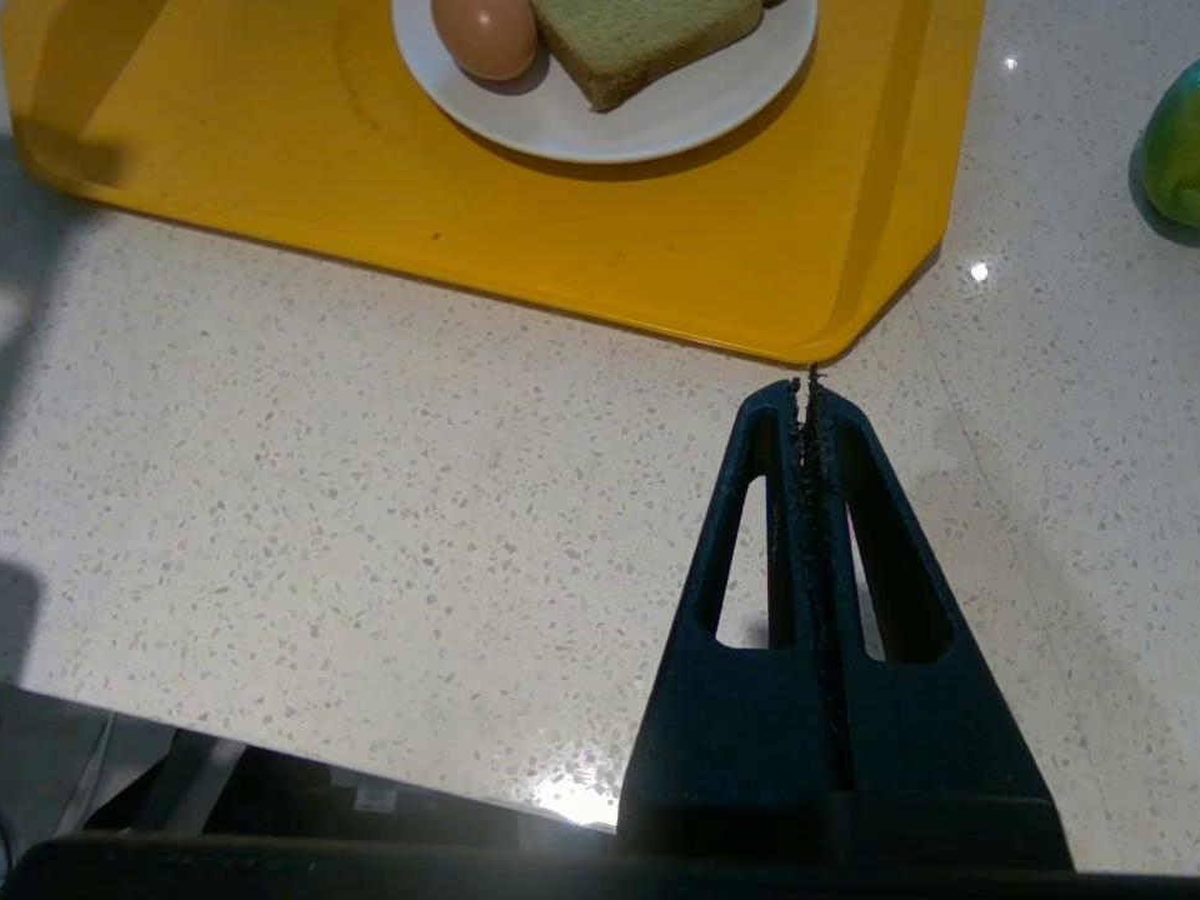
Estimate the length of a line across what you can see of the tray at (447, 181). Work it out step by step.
Actual size: about 39.4 cm
Opposite edges: (45, 181), (953, 181)
Size in the image = 953 - 45 = 908 px
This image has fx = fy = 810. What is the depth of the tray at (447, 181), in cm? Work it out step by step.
Distance = focal length * actual size / size in the image = 810 * 39.4 / 908 = 35.1 cm
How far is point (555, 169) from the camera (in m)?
0.370
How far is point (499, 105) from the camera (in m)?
0.369
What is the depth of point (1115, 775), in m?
0.293
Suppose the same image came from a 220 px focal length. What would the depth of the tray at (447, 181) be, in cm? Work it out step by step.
Distance = focal length * actual size / size in the image = 220 * 39.4 / 908 = 9.5 cm
